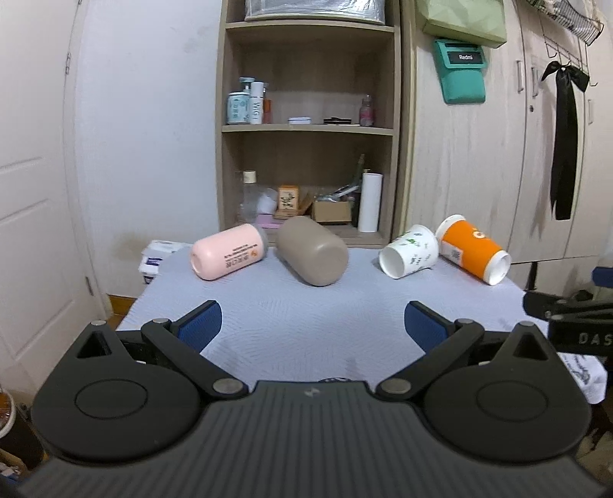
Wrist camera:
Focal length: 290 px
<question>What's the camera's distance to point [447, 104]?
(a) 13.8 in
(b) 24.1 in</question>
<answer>(b) 24.1 in</answer>
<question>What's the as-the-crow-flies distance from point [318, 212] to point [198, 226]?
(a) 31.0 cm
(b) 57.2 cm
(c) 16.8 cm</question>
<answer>(b) 57.2 cm</answer>
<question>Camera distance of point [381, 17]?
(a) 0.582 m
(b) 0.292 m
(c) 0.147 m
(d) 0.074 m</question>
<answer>(a) 0.582 m</answer>
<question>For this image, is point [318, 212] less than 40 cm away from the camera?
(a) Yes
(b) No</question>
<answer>(b) No</answer>
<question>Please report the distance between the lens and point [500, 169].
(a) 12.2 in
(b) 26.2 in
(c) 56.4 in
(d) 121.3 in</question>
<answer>(b) 26.2 in</answer>
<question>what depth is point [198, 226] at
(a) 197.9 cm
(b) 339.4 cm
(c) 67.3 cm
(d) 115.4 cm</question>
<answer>(d) 115.4 cm</answer>
